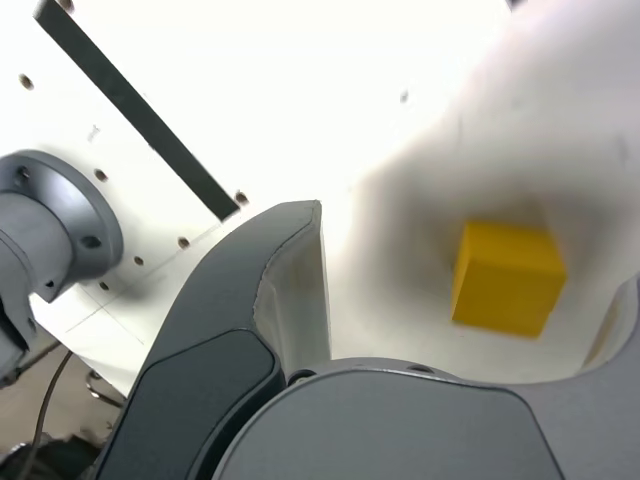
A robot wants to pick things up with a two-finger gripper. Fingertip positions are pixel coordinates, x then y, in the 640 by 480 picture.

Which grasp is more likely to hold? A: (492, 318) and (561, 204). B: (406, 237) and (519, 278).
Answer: A

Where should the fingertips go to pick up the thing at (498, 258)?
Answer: [[451, 301], [474, 205]]

